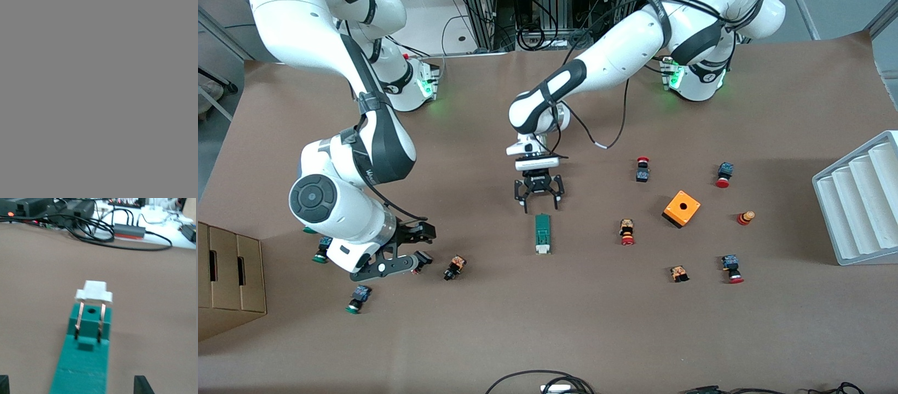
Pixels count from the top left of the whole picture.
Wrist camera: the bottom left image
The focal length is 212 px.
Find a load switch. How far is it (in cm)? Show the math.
Pixel: (82, 362)
Edges: (61, 349), (108, 354)
Apparent span = sqrt((108 - 61)^2 + (354 - 349)^2) = 47 px
Actual span ≈ 4.2 cm
Distance from the camera = focal length * actual span / apparent span = 212 * 4.2 / 47 = 18.9 cm
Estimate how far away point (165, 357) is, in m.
0.24
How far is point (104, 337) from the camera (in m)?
0.20
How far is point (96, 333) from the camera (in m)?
0.20
